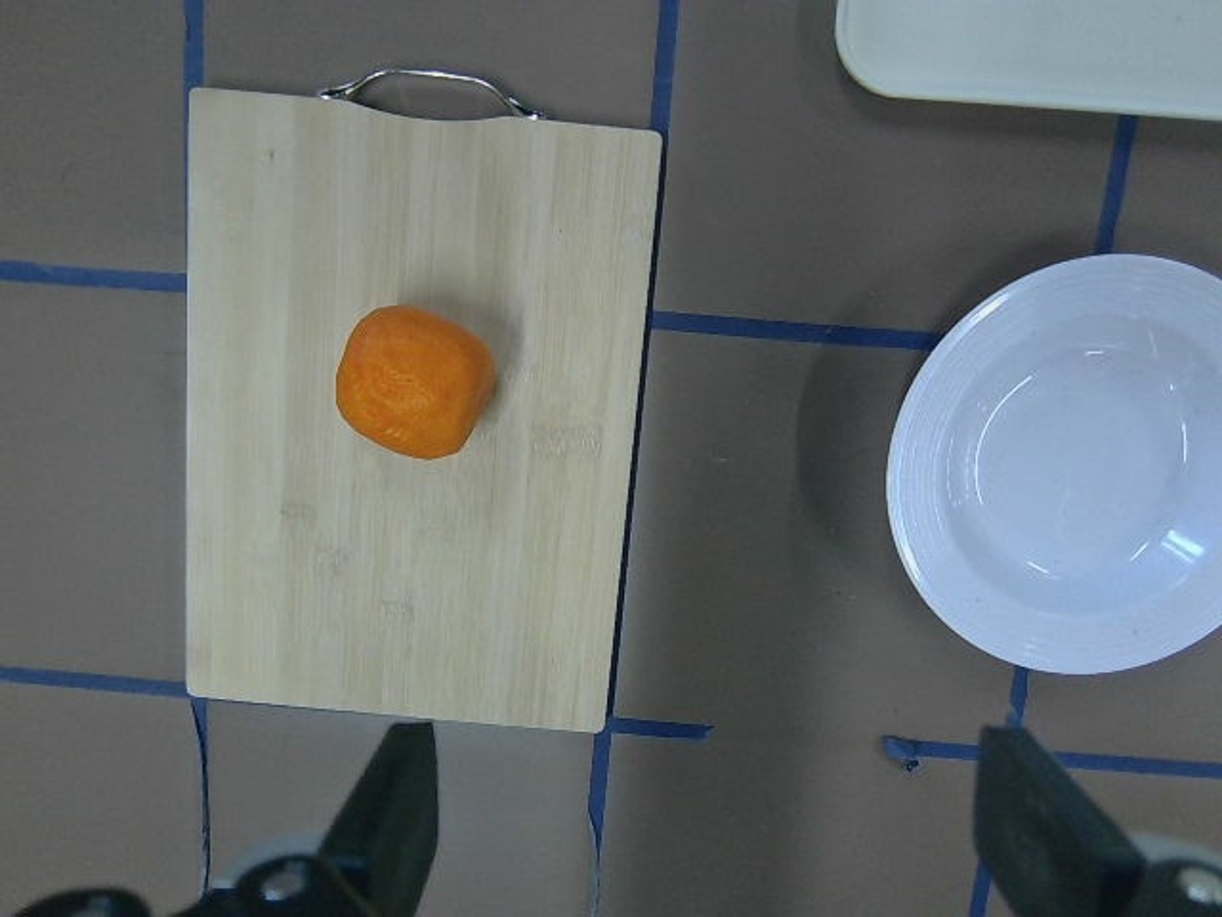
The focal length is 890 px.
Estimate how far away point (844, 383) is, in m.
0.486
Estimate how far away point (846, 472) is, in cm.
49.6
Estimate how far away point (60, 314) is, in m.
0.483
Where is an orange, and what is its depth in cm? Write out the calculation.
Position in the image: (411, 383)
Edges: (344, 347), (480, 416)
Apparent span = √((480 - 344)² + (416 - 347)²) = 153 px
Physical span ≈ 7.2 cm
Distance from the camera = focal length × physical span / apparent span = 890 × 7.2 / 153 = 41.9 cm
